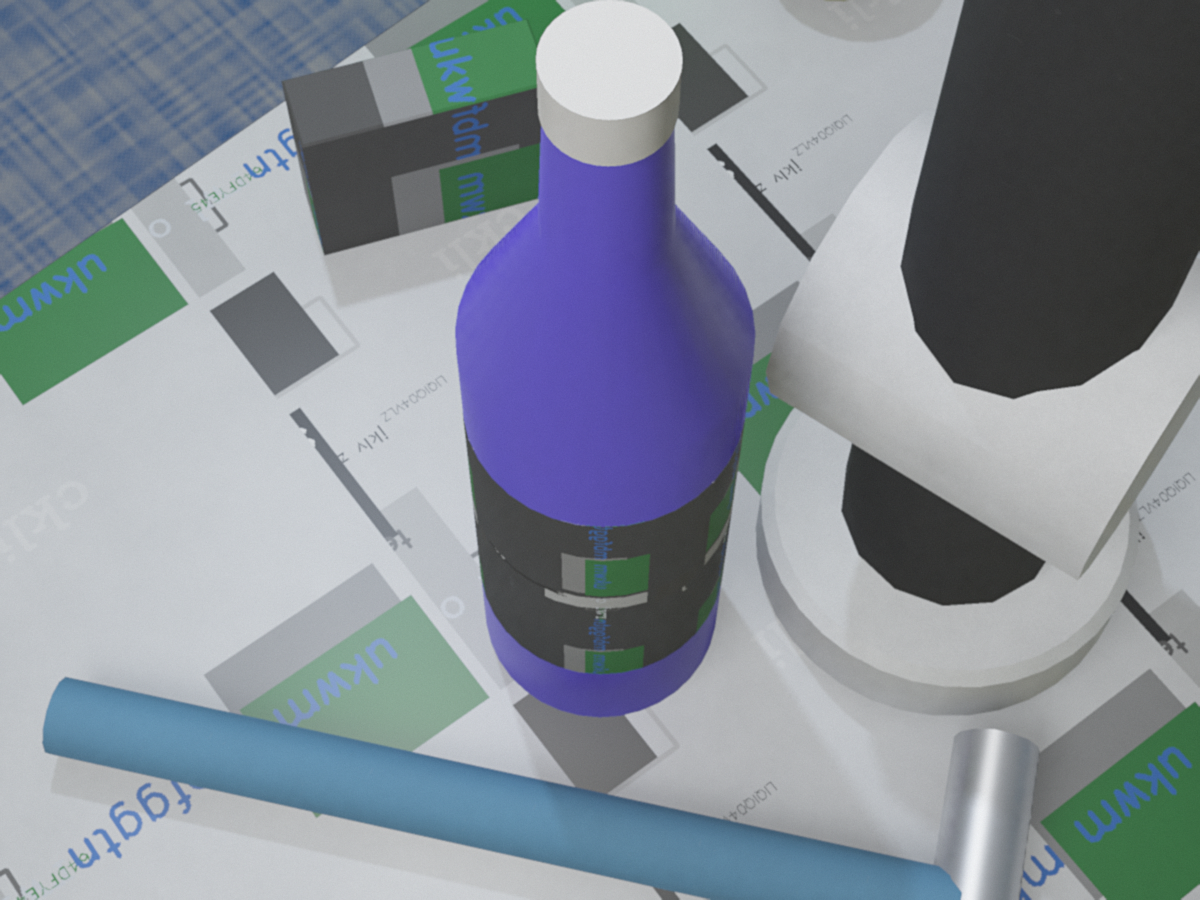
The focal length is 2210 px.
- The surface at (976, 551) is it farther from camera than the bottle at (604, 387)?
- yes
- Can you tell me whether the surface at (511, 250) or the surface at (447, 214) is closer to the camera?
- the surface at (511, 250)
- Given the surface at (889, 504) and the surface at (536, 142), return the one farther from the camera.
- the surface at (536, 142)
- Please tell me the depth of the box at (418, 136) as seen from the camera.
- about 73.5 centimeters
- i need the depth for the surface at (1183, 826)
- about 69.3 centimeters
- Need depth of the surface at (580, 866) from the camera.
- about 67.0 centimeters
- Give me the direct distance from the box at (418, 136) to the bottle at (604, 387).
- about 23.7 centimeters
